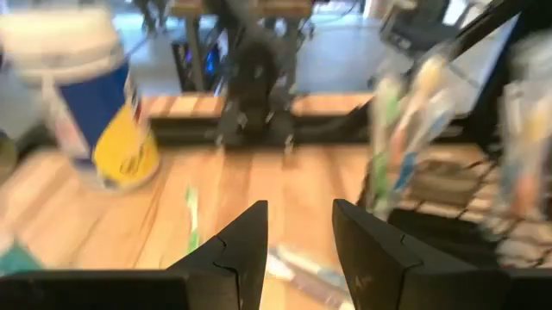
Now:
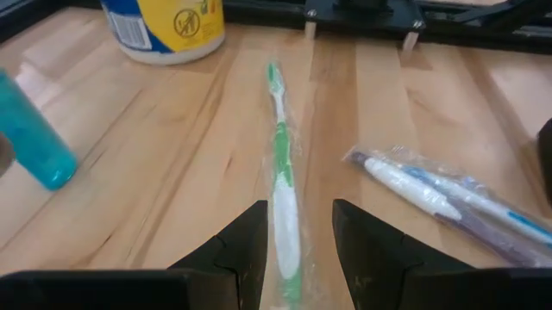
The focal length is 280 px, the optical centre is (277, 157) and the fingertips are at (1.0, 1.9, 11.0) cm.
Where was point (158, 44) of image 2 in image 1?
[109, 184]
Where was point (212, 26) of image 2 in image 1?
[148, 162]
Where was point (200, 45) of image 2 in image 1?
[141, 176]
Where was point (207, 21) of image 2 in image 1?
[144, 160]
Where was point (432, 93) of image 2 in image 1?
[300, 187]
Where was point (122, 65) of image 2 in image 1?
[84, 197]
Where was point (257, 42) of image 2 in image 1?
[183, 163]
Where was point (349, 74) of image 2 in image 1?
[246, 180]
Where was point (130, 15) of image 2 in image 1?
[89, 165]
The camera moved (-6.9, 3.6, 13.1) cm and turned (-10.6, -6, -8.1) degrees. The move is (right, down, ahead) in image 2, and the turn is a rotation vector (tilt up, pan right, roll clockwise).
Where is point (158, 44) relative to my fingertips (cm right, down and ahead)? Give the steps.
In image 1: (109, 184)
Lens distortion: small
With the camera's turn undone = (109, 184) rotated by (10.6, 6, 8.1) degrees = (147, 111)
Parallax in y = 111 - 44 = 67 px
Pixels from centre = 111 - 157 = -46 px
Depth = (focal length * move down - pixels from centre * move ahead) / parallax = (280 * 3.6 - (-46) * 13.1) / 67 = (1008 - (-602.6)) / 67 = 1610.6 / 67 = 24.0 cm
Right of the camera: about -10.3 cm
Down from the camera: about -9.8 cm
From the fingertips = (right, down, depth) - fingertips = (-10.3, -9.8, 24.0) - (1.0, 1.9, 11.0) = (-11.3, -11.7, 13.0) cm
Would the fingertips close on that exact spot? no
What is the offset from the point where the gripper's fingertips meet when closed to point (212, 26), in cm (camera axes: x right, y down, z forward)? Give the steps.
In image 1: (148, 162)
Lens distortion: small
With the camera's turn undone = (148, 162) rotated by (10.6, 6, 8.1) degrees = (184, 95)
Parallax in y = 95 - 26 = 69 px
Pixels from centre = 95 - 157 = -62 px
Depth = (focal length * move down - pixels from centre * move ahead) / parallax = (280 * 3.6 - (-62) * 13.1) / 69 = (1008 - (-812.2)) / 69 = 1820.2 / 69 = 26.4 cm
Right of the camera: about -6.2 cm
Down from the camera: about -12.5 cm
From the fingertips = (right, down, depth) - fingertips = (-6.2, -12.5, 26.4) - (1.0, 1.9, 11.0) = (-7.2, -14.4, 15.4) cm
Would the fingertips close on that exact spot? no
